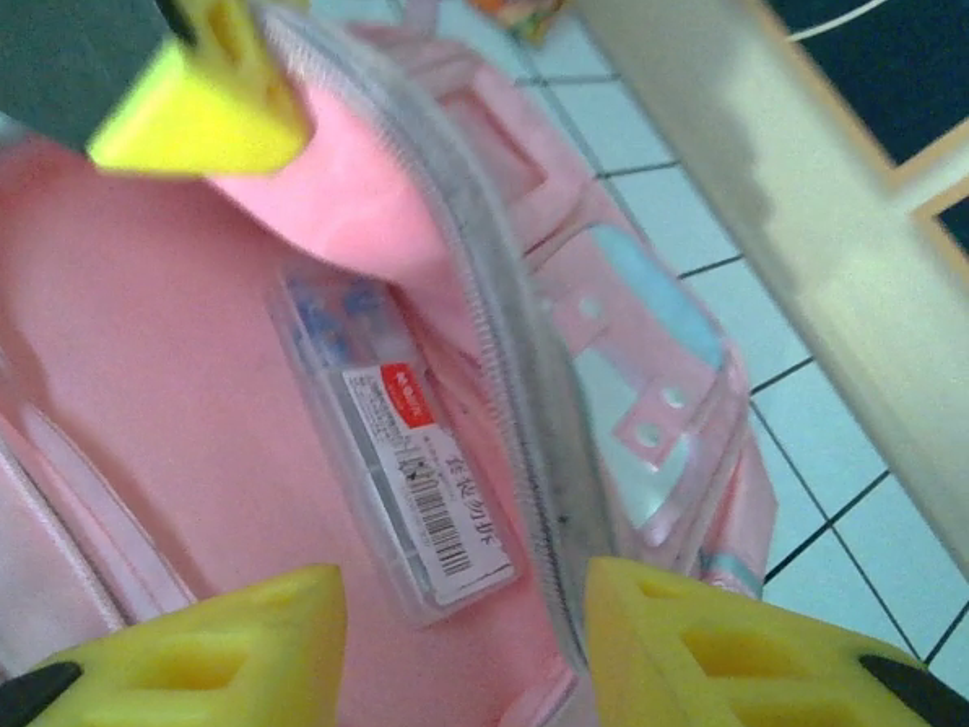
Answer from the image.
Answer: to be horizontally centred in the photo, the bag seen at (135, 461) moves right.
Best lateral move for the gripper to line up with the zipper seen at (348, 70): left.
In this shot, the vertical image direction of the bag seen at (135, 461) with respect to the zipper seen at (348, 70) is down.
